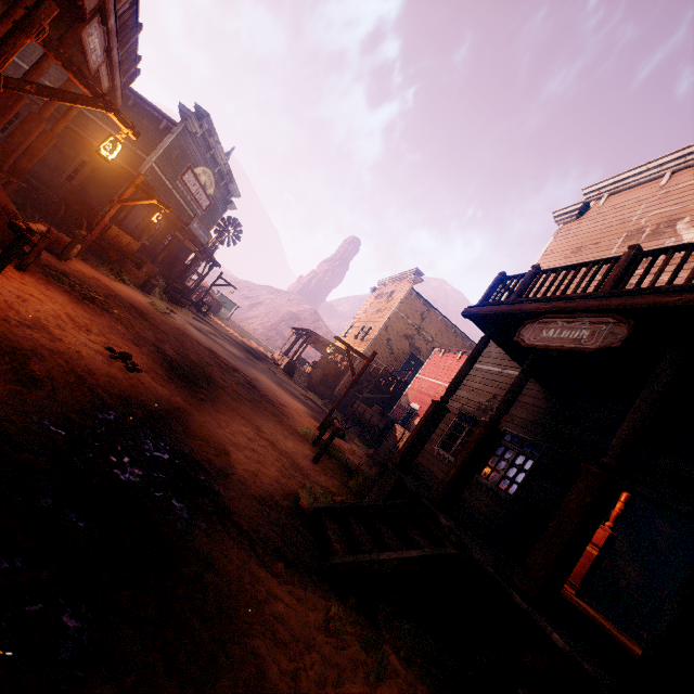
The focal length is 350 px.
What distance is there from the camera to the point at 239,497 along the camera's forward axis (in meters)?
3.92

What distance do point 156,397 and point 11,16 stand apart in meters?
6.58

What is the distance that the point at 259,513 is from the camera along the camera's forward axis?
12.8ft

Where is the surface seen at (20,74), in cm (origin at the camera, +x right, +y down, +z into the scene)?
(-1537, -1282, 1631)

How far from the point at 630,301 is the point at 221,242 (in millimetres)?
32182

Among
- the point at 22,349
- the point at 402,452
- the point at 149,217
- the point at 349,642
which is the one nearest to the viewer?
the point at 349,642

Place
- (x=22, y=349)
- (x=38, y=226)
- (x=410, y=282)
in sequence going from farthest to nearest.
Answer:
(x=410, y=282)
(x=38, y=226)
(x=22, y=349)

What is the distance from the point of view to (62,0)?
23.8ft

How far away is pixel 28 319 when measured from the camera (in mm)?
4492

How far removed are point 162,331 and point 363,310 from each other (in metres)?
26.2

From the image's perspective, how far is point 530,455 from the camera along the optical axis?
811 cm

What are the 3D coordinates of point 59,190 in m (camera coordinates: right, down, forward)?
(-13.55, -7.37, 16.33)

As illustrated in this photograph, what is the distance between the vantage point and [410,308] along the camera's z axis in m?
27.3

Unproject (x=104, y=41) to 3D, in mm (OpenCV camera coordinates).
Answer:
(-4930, -6209, 7059)

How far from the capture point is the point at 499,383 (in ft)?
34.6

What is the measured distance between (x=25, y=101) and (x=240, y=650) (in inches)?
422

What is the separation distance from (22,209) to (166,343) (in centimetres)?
734

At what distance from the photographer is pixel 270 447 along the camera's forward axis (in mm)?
6457

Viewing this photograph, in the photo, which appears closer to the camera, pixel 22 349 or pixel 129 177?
pixel 22 349

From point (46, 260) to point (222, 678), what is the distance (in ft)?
31.8

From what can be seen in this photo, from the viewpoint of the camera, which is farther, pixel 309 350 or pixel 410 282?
pixel 309 350

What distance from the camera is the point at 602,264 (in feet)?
18.3
